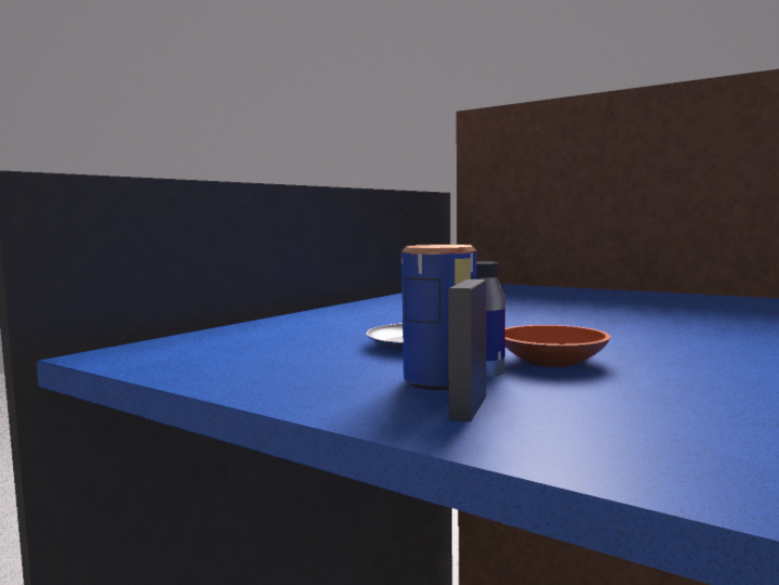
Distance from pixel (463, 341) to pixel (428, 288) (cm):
9
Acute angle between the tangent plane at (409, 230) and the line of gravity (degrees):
0
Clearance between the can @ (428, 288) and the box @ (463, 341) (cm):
2
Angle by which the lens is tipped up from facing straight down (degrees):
83
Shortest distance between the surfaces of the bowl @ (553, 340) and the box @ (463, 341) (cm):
10
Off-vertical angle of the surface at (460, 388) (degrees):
0
